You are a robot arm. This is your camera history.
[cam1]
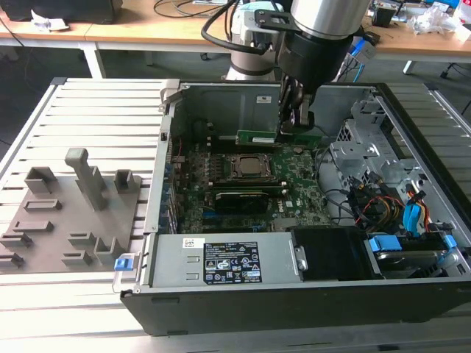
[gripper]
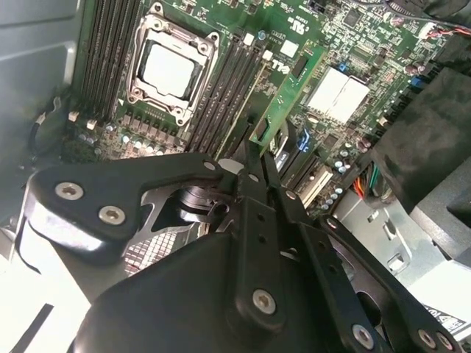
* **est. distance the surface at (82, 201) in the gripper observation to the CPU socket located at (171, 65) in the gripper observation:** 23.6 centimetres.
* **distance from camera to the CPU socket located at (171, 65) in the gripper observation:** 27.9 centimetres.
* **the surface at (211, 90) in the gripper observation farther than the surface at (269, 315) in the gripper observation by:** 22.9 centimetres.
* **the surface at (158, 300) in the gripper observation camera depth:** 6.3 centimetres.
